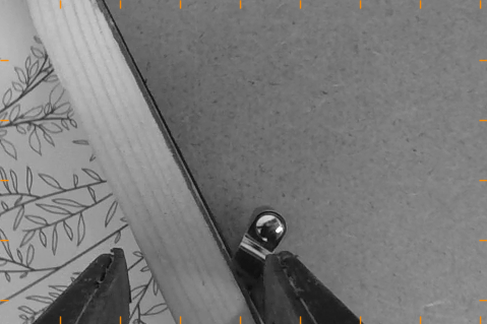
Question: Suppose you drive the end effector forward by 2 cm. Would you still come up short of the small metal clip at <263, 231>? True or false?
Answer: false

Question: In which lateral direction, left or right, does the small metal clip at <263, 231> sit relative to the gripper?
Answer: right

